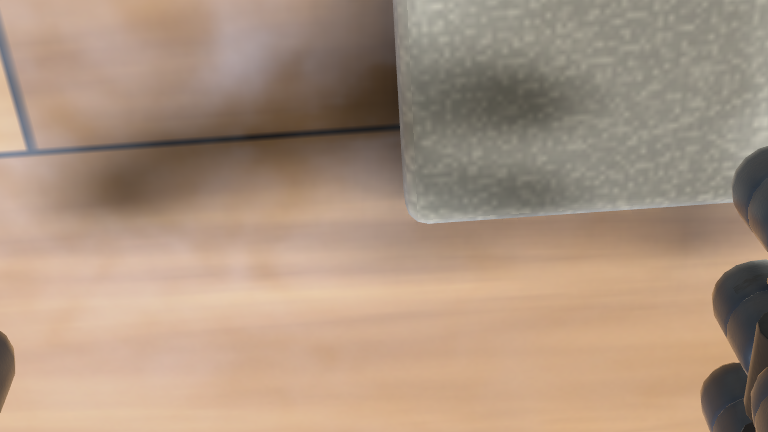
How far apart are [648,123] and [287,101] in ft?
0.272

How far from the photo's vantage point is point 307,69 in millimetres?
165

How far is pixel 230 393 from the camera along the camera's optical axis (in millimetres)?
202

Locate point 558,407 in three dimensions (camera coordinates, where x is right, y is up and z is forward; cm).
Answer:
(5.2, -5.7, 20.8)

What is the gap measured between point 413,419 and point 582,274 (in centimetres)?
6.6

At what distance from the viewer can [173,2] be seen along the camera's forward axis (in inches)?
6.24

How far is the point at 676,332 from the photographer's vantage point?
0.198 m

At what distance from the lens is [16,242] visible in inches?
7.14

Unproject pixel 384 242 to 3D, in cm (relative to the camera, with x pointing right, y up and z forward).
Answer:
(0.0, -0.7, 18.4)

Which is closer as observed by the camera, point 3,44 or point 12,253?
point 3,44

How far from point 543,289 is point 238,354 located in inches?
3.41

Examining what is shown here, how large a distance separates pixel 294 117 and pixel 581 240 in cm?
8.1

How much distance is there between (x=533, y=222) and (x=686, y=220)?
4.0 centimetres

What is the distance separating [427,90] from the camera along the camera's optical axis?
15.0 centimetres

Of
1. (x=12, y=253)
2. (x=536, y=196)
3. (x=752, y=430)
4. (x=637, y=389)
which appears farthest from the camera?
(x=637, y=389)

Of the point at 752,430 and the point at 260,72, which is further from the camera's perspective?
the point at 260,72

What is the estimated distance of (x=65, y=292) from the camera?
0.188 metres

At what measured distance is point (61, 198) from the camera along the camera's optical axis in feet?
0.580

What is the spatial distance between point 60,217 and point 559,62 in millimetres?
128

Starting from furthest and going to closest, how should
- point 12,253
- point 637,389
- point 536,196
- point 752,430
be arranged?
point 637,389 → point 12,253 → point 536,196 → point 752,430

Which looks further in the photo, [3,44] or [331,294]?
[331,294]

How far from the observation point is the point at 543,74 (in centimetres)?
14.9

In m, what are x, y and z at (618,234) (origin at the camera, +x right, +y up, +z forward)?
(0.062, -0.005, 0.185)
